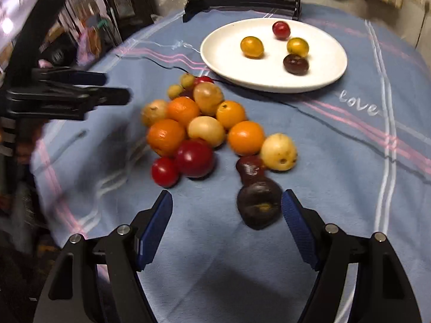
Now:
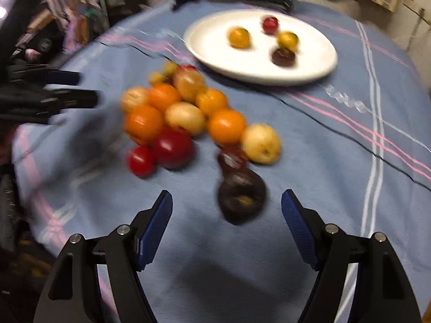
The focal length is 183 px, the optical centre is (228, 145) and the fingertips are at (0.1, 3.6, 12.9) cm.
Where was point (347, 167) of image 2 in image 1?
[361, 171]
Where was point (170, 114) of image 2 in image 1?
[190, 126]
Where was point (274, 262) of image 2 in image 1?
[293, 265]
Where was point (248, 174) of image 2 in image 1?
[266, 181]
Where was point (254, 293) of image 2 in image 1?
[273, 295]
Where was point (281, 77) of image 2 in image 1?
[294, 84]
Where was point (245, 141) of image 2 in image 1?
[263, 150]
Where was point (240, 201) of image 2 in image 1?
[259, 207]
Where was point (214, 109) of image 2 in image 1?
[232, 120]
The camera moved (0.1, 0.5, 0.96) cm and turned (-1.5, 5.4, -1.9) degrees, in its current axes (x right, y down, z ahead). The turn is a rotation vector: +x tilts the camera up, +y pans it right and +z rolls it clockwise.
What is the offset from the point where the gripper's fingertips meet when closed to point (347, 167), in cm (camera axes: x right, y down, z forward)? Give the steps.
Same point in image 1: (361, 171)
Lens distortion: too large to triangulate
Depth by eye ≈ 17.2 cm
Right of the camera ≈ 13.4 cm
Down from the camera ≈ 2.5 cm
From the fingertips = (right, down, depth) - fingertips = (13.4, 2.5, 17.2) - (0.1, 3.6, 12.9) = (13.3, -1.1, 4.3) cm
Would the fingertips close on that exact spot? no
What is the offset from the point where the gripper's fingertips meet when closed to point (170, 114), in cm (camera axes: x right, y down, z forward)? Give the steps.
Same point in image 1: (190, 126)
Lens distortion: small
Without the rotation = (190, 126) rotated by (1.5, -5.4, 1.9) degrees = (172, 119)
Parallax in y = 119 - 114 = 5 px, too small to triangulate
Depth by eye ≈ 18.4 cm
Right of the camera ≈ -6.1 cm
Down from the camera ≈ -3.3 cm
From the fingertips = (right, down, depth) - fingertips = (-6.1, -3.3, 18.4) - (0.1, 3.6, 12.9) = (-6.2, -6.9, 5.5) cm
Would the fingertips close on that exact spot? no
